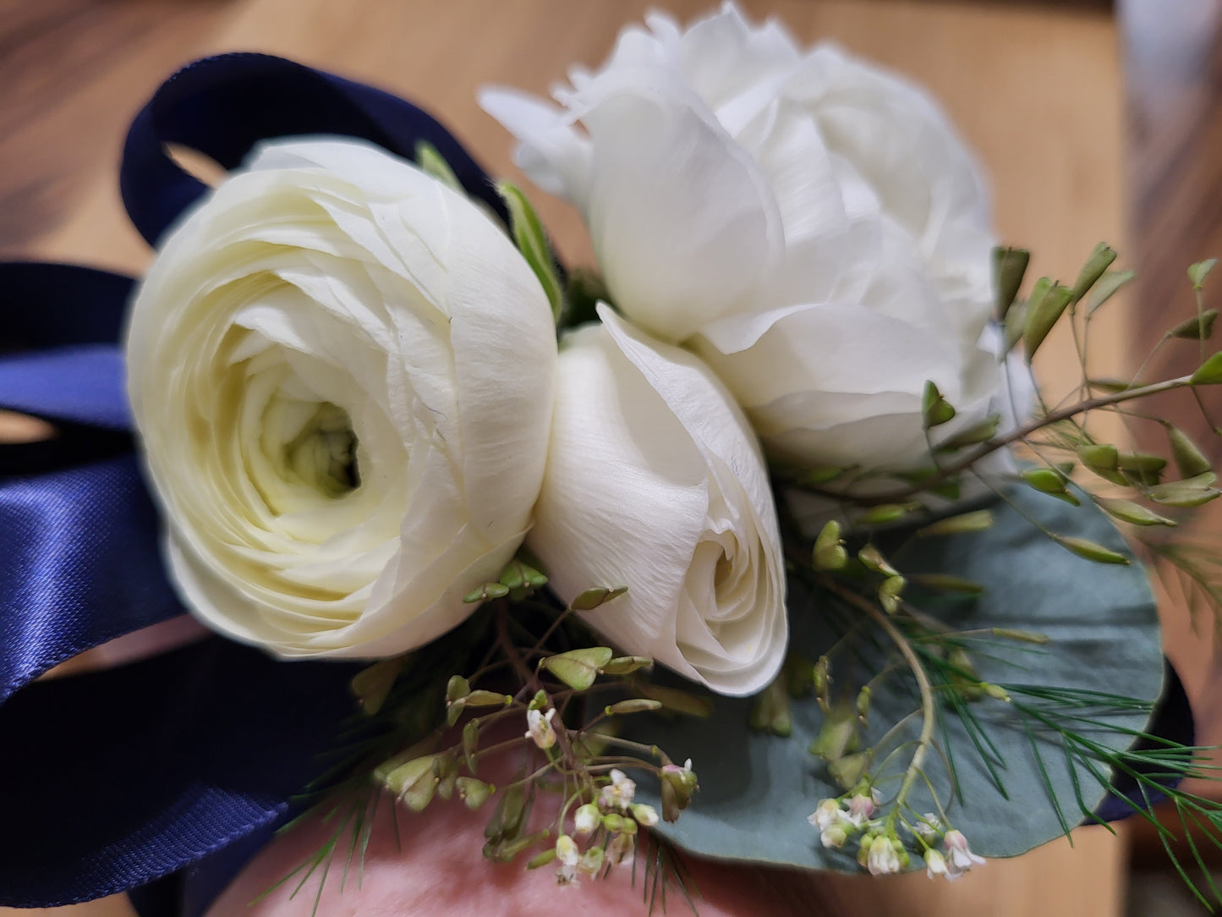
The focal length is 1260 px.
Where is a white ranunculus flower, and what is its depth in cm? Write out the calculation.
Location: (782, 227)
Opposite edges: (573, 74), (1021, 408)
Apparent size = √((1021 − 573)² + (408 − 74)²) = 559 px
Actual size ≈ 5.1 cm
Distance = focal length × actual size / apparent size = 1260 × 5.1 / 559 = 11.5 cm
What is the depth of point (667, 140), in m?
0.109
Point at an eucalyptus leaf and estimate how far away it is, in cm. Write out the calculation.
Location: (1010, 601)
Opposite edges: (665, 831), (1149, 590)
Apparent size = √((1149 − 665)² + (831 − 590)²) = 541 px
Actual size ≈ 5.2 cm
Distance = focal length × actual size / apparent size = 1260 × 5.2 / 541 = 12.1 cm
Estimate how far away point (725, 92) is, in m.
0.122
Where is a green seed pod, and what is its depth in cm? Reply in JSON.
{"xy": [1043, 317], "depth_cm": 10.6}
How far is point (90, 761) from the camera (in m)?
0.118
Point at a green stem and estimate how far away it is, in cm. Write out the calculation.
Location: (1016, 438)
Opposite edges: (836, 496), (1188, 376)
Apparent size = √((1188 − 836)² + (496 − 376)²) = 372 px
Actual size ≈ 3.3 cm
Distance = focal length × actual size / apparent size = 1260 × 3.3 / 372 = 11.2 cm
